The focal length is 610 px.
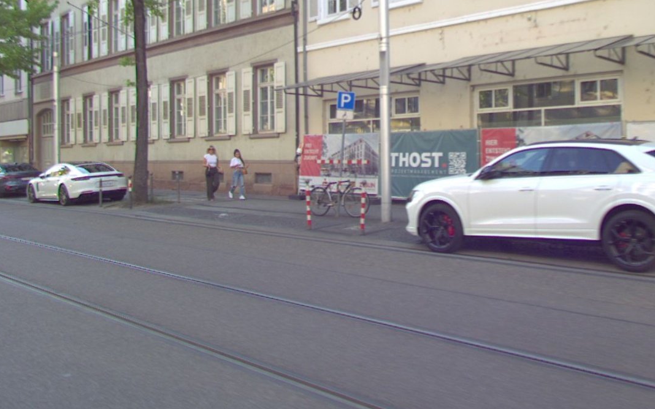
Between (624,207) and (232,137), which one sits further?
(232,137)

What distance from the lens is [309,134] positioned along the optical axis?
20.0 metres

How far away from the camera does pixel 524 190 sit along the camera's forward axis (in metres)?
8.60

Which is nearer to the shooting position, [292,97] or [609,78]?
[609,78]

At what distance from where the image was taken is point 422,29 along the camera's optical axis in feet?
53.6

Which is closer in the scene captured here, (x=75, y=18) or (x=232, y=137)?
(x=232, y=137)

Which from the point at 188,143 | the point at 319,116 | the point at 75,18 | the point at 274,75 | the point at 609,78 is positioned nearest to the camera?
the point at 609,78

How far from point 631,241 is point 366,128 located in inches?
541

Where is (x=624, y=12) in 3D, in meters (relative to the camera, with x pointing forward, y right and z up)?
(12.48, 6.44, 4.03)

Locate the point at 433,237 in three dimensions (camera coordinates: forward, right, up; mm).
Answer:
(9802, 1714, -514)

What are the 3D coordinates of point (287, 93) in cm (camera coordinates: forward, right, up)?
(2062, -132, 364)

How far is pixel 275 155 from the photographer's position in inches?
843

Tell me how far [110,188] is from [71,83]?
15.0 metres

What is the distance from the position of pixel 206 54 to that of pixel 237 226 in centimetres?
1185

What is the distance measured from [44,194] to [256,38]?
357 inches

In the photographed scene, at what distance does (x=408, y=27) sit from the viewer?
54.8 ft

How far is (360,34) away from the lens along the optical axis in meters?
18.1

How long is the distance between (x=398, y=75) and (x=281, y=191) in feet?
23.2

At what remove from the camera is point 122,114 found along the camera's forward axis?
96.3 ft

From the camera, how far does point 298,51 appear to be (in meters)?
20.1

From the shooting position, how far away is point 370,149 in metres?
17.4

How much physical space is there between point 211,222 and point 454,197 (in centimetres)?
769

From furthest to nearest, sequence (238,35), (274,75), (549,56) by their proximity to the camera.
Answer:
(238,35) > (274,75) > (549,56)
